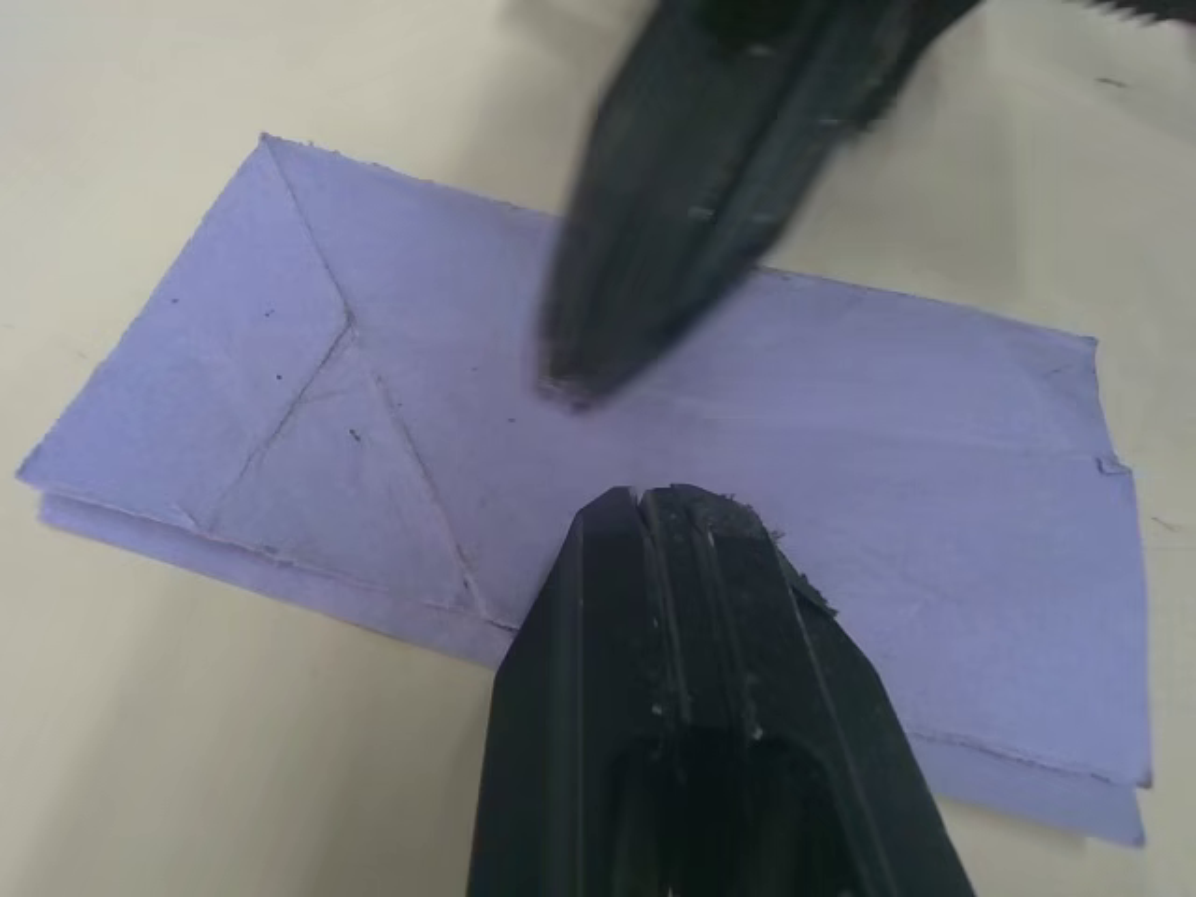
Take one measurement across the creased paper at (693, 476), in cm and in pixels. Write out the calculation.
True span ~ 14.4 cm
Opposite edges: (136, 320), (1145, 603)
Span in the image = sqrt((1145 - 136)**2 + (603 - 320)**2) = 1048 px
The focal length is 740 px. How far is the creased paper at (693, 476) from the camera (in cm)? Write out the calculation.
Depth = focal length * true span / span in the image = 740 * 14.4 / 1048 = 10.2 cm
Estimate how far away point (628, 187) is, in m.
0.090
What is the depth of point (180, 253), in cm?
11.2
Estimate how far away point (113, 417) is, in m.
0.098
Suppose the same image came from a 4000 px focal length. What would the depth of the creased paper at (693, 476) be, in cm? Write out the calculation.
Depth = focal length * true span / span in the image = 4000 * 14.4 / 1048 = 55.0 cm
